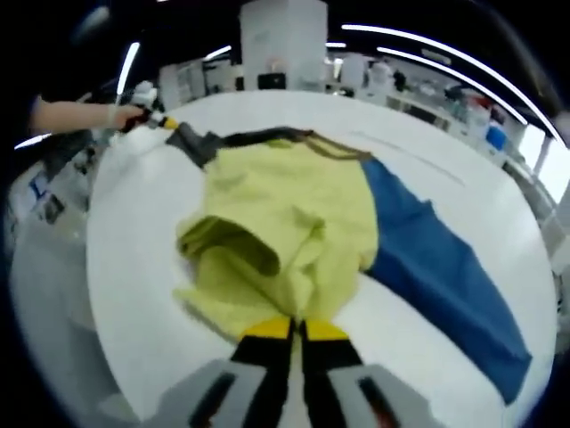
Q1. From the camera, how far is the spot at pixel 320,234?
A1. 5.9 inches

Q2. Depth check: is the spot at pixel 304,152 in front of the garment at 294,224 from the camera's point of view?
A2. no

Q3. How far does the camera sit from the spot at pixel 151,226?
A3. 7.6 inches

Q4. Report the point-to-point distance between the spot at pixel 390,363 and the spot at pixel 151,226.
A4. 11.5 inches

Q5. Compared to the spot at pixel 390,363, how much farther from the lens is the spot at pixel 193,187?
A5. 5.7 inches

Q6. is the spot at pixel 168,276 closer than 3 inches to the camera
A6. no

Q7. i need the depth for the spot at pixel 213,260
A7. 5.4 inches

